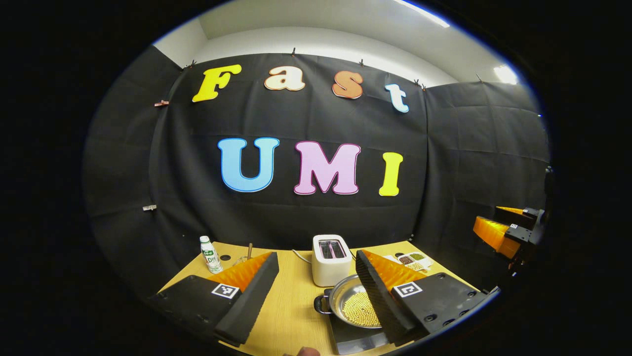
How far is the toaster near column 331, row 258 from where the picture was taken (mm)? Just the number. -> 471
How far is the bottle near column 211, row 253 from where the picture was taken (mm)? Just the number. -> 429
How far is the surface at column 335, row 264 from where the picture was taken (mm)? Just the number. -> 445
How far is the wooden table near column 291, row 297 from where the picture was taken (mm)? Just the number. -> 410
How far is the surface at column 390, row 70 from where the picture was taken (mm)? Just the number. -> 867
